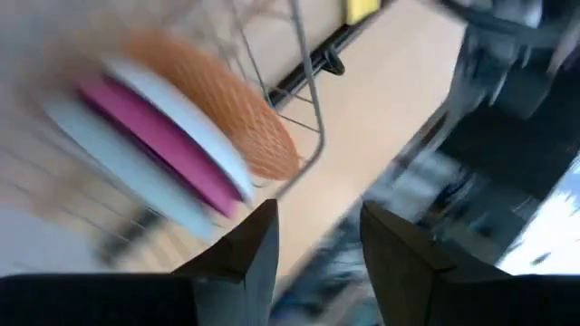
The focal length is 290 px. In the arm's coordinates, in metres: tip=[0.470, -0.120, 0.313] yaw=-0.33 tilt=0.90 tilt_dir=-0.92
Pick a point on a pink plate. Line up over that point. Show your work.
Pink plate: at (118, 102)
Where the gripper would land: (53, 7)
Gap right in the image ≈ -0.011 m, after correcting for the viewing angle (in raw pixels, the point is right of the landing spot)
Gap up in the image ≈ -0.035 m
Image right, in the arm's axes = (cos(yaw), sin(yaw)) = (cos(-0.33), sin(-0.33)) = (0.946, -0.324)
Image up, in the arm's axes = (-sin(yaw), cos(yaw)) = (0.324, 0.946)
Move = gap right · image right + gap up · image up = -0.011 · (0.946, -0.324) + (-0.035) · (0.324, 0.946) = (-0.022, -0.030) m
Goal = tip + move = (0.470, -0.120) + (-0.022, -0.030) = (0.448, -0.150) m
Distance to move = √((-0.022)² + (-0.030)²) = 0.037 m
Lined up before the move (within 0.02 m)? 0.037 ≥ 0.02, so no
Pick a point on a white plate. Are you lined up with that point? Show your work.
White plate: at (110, 148)
Where the gripper would land: (53, 7)
Gap right in the image ≈ -0.034 m, after correcting for the viewing angle (in raw pixels, the point is right of the landing spot)
Gap up in the image ≈ -0.053 m
Image right, in the arm's axes = (cos(yaw), sin(yaw)) = (cos(-0.33), sin(-0.33)) = (0.946, -0.324)
Image up, in the arm's axes = (-sin(yaw), cos(yaw)) = (0.324, 0.946)
Move = gap right · image right + gap up · image up = -0.034 · (0.946, -0.324) + (-0.053) · (0.324, 0.946) = (-0.049, -0.039) m
Goal = tip + move = (0.470, -0.120) + (-0.049, -0.039) = (0.421, -0.159) m
Distance to move = √((-0.049)² + (-0.039)²) = 0.063 m
Lined up (within 0.02 m)? 0.063 ≥ 0.02, so no
